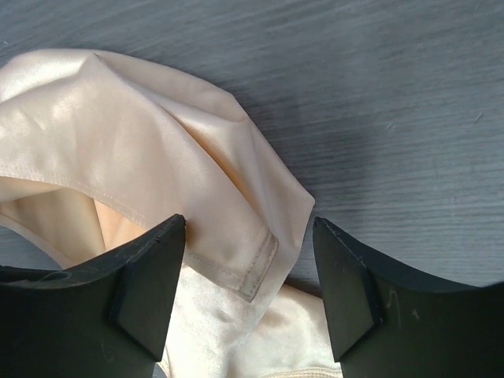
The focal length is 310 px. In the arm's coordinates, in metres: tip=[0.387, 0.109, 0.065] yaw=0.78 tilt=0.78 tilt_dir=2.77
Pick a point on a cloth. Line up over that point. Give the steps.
Cloth: at (118, 142)
Going straight down, the gripper lands at: (247, 225)
Gap right in the picture ≈ -0.082 m
Gap up in the picture ≈ 0.038 m
Picture right, in the arm's axes = (cos(yaw), sin(yaw)) = (cos(0.78), sin(0.78)) = (0.711, 0.703)
Picture up, in the arm's axes = (-sin(yaw), cos(yaw)) = (-0.703, 0.711)
Move = gap right × picture right + gap up × picture up = -0.082 × (0.711, 0.703) + 0.038 × (-0.703, 0.711) = (-0.085, -0.031) m
New position = tip + move = (0.387, 0.109) + (-0.085, -0.031) = (0.302, 0.078) m
Distance to move = √((-0.085)² + (-0.031)²) = 0.090 m
Lined up before moving (within 0.02 m)? 0.090 ≥ 0.02, so no
